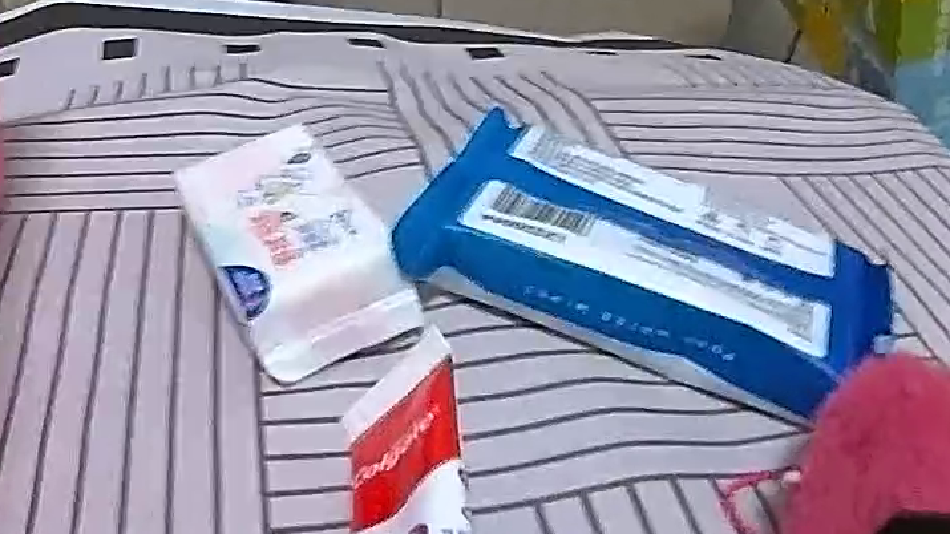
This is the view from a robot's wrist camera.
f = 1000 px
Camera-to-blue wipes pack located at column 595, row 246 range?
23.2 cm
Can I get the width of the white tissue pack located at column 300, row 253?
4.3 cm
please estimate depth for the white tissue pack located at column 300, row 253
23.6 cm
